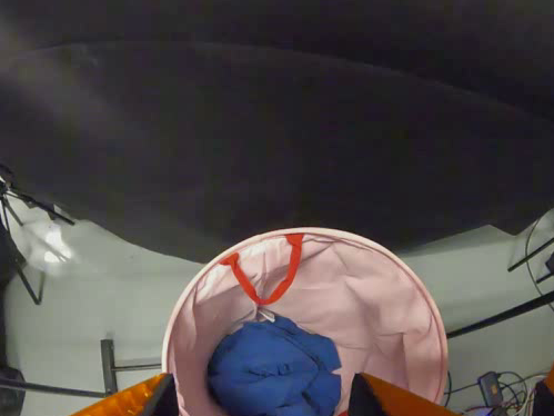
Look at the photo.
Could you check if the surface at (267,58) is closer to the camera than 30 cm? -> No.
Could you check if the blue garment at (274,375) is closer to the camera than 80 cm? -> Yes.
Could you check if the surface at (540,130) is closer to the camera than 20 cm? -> No.
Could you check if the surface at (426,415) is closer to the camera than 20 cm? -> Yes.
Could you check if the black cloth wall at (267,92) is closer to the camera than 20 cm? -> No.
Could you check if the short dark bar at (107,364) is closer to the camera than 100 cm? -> Yes.
